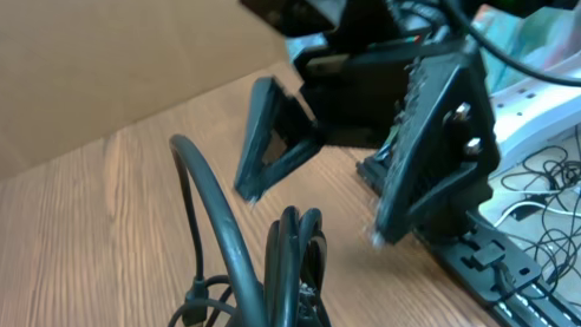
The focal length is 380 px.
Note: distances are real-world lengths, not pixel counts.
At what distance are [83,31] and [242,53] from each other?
0.307m

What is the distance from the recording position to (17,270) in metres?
0.566

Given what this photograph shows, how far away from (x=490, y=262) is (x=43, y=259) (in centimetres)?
61.0

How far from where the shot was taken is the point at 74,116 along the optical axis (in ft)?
2.457

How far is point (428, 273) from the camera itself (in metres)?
0.433

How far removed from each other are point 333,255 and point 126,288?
27.6 cm

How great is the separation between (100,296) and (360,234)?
352 mm

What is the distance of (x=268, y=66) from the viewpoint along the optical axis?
2.826 feet

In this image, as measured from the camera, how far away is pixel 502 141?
1.102 feet

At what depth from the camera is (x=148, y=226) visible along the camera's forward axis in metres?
0.578

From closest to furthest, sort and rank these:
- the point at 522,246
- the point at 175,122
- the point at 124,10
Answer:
1. the point at 124,10
2. the point at 175,122
3. the point at 522,246

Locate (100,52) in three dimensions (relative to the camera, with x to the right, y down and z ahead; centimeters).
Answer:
(-35.4, -20.7, 70.5)

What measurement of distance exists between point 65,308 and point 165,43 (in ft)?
1.633

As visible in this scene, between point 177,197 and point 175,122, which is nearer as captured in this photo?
point 177,197

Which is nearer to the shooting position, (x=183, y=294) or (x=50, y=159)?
(x=183, y=294)

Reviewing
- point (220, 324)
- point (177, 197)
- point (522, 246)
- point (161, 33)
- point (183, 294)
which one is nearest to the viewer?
point (220, 324)

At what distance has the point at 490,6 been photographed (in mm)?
273

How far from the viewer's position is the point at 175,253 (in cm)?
52.8

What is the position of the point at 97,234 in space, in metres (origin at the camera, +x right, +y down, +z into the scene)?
(-0.301, 0.110, 0.589)

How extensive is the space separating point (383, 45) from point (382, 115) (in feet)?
0.137

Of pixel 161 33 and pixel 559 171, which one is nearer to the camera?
pixel 161 33

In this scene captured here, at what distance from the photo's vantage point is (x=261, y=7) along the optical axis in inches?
7.57

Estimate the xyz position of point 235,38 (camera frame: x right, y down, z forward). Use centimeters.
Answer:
(-11.5, -26.1, 79.8)
